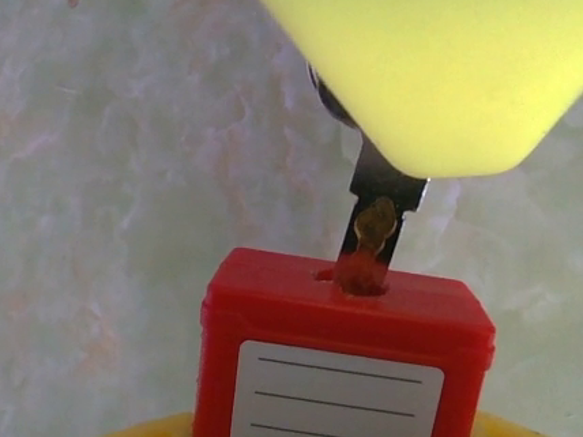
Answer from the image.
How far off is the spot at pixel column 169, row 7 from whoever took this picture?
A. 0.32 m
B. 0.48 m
A
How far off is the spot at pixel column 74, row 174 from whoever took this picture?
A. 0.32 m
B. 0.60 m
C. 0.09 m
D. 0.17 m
A
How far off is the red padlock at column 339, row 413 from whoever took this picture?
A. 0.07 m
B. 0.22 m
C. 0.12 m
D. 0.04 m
A
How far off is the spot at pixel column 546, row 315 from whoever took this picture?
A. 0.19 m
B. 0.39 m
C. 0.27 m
A
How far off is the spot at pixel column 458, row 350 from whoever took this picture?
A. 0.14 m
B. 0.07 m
B
